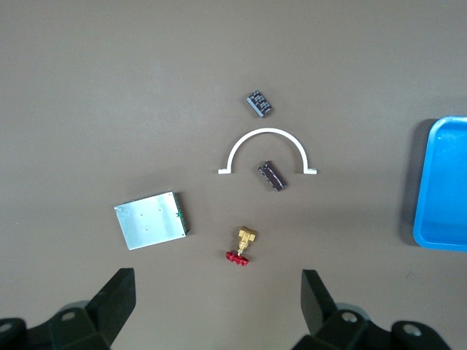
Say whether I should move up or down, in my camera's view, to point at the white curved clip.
Should be up.
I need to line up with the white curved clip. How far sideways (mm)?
Should be 71 millimetres to the right.
